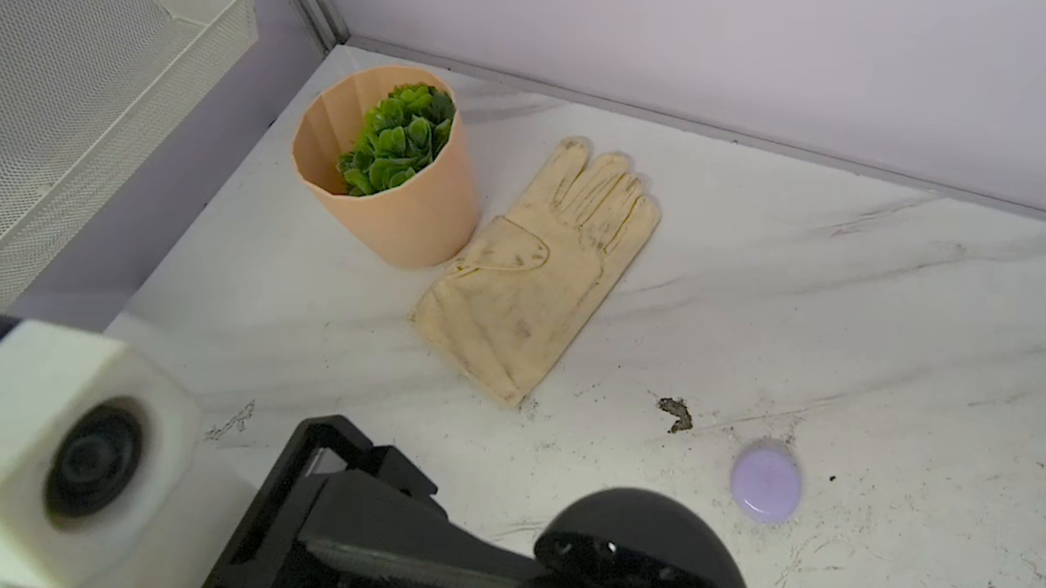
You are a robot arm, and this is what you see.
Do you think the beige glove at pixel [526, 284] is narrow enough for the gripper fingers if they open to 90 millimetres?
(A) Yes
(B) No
(B) No
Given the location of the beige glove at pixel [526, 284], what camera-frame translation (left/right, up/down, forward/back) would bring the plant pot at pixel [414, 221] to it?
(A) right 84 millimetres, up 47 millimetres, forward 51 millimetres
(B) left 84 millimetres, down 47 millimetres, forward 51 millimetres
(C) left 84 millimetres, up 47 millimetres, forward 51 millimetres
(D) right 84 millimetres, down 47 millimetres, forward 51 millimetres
(D) right 84 millimetres, down 47 millimetres, forward 51 millimetres
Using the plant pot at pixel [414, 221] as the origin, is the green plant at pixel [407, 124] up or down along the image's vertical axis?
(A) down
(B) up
(B) up
